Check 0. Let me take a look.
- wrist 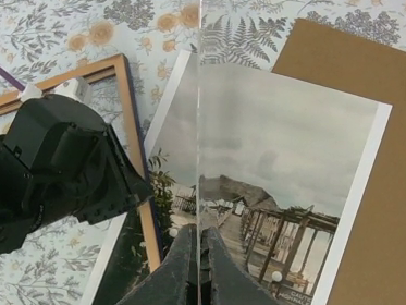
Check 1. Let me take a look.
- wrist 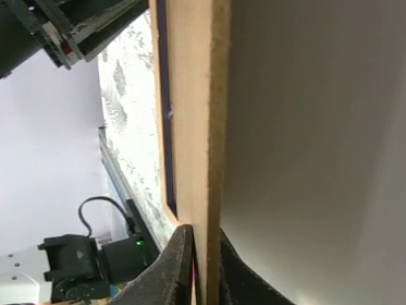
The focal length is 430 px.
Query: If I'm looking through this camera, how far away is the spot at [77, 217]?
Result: about 93.7cm
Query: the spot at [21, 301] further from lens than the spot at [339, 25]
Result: yes
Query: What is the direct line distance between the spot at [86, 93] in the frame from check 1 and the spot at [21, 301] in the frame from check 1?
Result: about 40.6cm
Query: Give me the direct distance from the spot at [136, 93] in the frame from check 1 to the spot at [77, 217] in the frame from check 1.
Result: about 50.5cm
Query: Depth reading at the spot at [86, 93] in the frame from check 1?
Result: about 80.0cm
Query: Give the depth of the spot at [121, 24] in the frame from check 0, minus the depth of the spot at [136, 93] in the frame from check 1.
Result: 14.7cm
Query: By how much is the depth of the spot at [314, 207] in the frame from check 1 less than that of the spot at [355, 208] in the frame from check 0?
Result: 29.8cm
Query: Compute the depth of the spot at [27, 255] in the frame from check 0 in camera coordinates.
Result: about 60.0cm
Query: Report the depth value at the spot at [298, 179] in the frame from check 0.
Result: about 54.2cm
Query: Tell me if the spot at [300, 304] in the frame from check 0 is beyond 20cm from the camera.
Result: yes
